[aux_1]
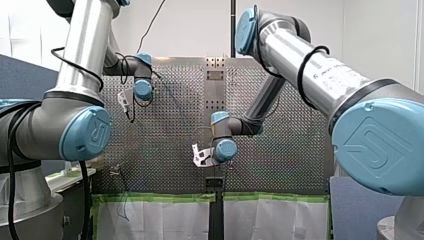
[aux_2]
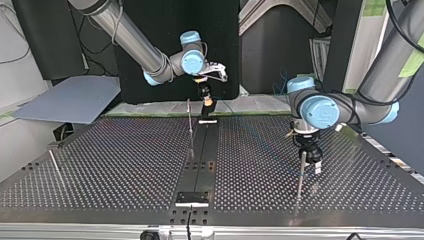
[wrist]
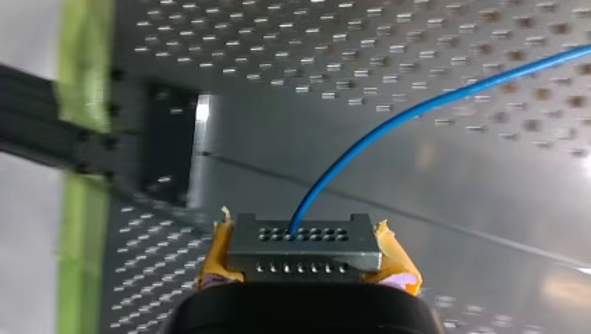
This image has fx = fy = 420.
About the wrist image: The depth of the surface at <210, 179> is 344 millimeters.
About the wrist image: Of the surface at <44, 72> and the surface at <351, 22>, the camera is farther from the surface at <44, 72>.
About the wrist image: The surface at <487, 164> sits 278 millimeters from the camera.
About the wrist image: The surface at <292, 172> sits 321 millimeters from the camera.
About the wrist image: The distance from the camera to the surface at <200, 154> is 342 millimeters.
